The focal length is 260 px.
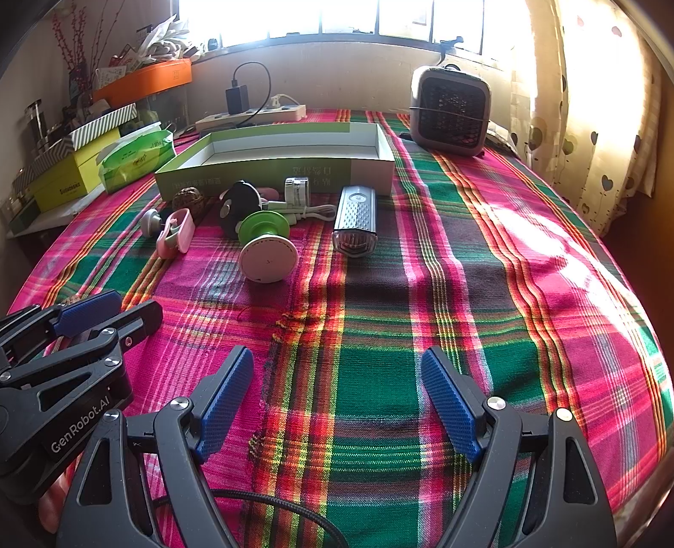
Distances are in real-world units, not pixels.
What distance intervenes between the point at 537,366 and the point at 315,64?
71.5 cm

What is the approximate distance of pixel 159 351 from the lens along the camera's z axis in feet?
0.383

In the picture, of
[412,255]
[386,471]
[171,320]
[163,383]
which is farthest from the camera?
[412,255]

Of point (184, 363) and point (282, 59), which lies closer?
point (184, 363)

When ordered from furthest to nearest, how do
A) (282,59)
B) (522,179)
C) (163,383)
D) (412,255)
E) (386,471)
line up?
(282,59) → (522,179) → (412,255) → (163,383) → (386,471)

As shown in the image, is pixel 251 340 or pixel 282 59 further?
pixel 282 59

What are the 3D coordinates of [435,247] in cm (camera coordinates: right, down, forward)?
(7.1, -1.9, 18.0)

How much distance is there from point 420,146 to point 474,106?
0.106 m

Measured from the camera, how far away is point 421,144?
34.3cm

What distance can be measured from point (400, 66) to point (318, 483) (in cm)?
74.0

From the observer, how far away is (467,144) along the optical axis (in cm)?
31.2

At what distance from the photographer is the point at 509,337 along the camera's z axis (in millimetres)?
122

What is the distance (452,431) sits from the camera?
0.239 feet

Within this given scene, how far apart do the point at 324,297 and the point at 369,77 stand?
63.2 centimetres

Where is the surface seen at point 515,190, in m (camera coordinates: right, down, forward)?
(0.228, -0.109, 0.269)

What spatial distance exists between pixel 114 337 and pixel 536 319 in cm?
23.0

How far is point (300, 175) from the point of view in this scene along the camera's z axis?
0.215 metres

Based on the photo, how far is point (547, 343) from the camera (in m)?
0.116

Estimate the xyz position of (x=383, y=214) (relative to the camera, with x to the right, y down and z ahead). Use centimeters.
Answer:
(3.8, -4.8, 20.6)

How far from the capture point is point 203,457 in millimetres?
54

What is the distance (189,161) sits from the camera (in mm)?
270

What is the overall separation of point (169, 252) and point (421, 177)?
0.832ft

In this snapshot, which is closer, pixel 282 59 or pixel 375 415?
pixel 375 415
